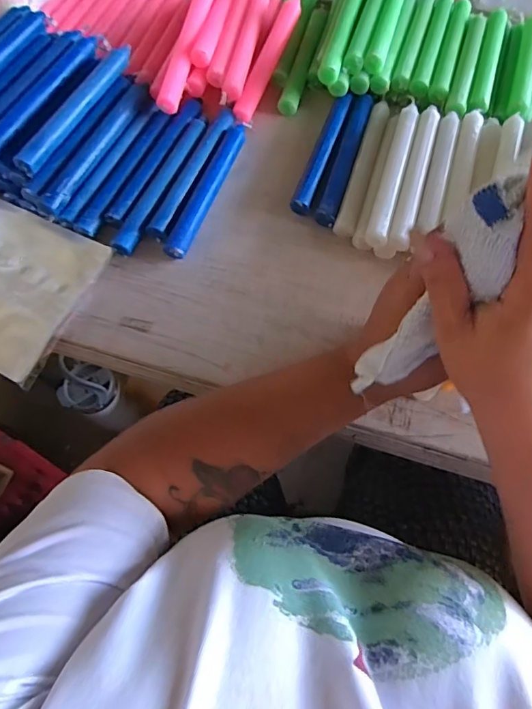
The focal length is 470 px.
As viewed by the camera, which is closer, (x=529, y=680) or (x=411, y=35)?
(x=529, y=680)

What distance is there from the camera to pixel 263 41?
576 mm

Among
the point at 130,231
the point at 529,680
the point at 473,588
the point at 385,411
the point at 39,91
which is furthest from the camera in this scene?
the point at 39,91

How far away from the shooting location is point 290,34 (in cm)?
57.6

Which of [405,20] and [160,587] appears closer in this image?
[160,587]

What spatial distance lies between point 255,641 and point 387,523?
1.110ft

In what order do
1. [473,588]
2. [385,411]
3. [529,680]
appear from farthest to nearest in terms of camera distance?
1. [385,411]
2. [473,588]
3. [529,680]

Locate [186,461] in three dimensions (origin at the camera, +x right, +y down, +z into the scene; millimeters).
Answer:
(-54, 74, 334)

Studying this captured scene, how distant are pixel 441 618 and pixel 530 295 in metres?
0.168

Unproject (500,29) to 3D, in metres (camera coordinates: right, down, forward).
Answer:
(0.300, -0.415, 0.556)

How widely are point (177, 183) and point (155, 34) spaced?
0.287 m

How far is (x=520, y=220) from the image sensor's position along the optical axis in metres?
0.213

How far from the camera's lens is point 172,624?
22.5cm

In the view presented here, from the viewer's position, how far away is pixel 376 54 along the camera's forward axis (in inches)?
20.14

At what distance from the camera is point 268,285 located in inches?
18.19

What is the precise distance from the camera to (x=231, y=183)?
1.697ft

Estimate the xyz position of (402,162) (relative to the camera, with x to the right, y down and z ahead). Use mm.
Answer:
(145, -203, 473)

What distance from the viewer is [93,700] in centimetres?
19.1

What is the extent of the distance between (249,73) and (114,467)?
18.81 inches

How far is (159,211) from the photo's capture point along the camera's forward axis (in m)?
0.487

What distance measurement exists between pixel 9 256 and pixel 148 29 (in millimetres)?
388

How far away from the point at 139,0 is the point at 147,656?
78.2cm

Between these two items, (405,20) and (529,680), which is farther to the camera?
(405,20)
